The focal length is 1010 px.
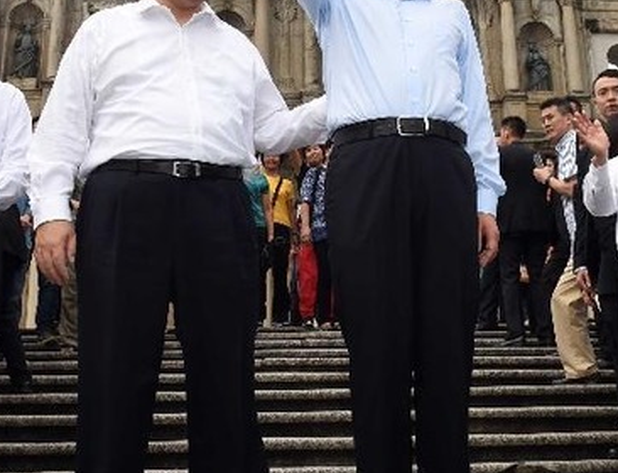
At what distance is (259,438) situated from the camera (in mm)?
3492

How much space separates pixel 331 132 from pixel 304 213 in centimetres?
764

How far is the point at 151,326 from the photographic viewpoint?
3.35 meters

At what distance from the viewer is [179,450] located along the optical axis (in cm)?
525

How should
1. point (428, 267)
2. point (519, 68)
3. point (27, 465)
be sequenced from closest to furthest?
point (428, 267) → point (27, 465) → point (519, 68)

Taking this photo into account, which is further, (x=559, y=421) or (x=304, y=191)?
(x=304, y=191)

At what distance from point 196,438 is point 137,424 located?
19 cm

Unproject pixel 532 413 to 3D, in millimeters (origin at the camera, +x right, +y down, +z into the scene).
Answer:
(1304, 1030, 5904)

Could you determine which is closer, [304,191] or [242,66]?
[242,66]

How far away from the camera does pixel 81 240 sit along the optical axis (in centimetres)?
340

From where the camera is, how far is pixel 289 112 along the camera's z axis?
12.5 feet

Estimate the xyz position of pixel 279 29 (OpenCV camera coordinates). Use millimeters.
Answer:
(-639, -4420, 21609)

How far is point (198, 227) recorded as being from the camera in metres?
3.35

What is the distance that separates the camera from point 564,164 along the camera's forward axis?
24.4 feet

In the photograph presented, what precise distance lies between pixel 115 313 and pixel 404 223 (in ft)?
3.11

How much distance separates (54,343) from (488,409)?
431cm

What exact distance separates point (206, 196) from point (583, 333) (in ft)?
13.3

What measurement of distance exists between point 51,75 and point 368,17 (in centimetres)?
1828

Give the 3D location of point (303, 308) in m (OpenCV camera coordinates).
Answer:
(-0.05, 0.79, 11.52)

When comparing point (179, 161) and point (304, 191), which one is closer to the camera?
point (179, 161)

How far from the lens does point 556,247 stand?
29.5ft

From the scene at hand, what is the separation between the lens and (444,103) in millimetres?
3189

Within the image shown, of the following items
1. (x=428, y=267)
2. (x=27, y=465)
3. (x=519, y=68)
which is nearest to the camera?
(x=428, y=267)
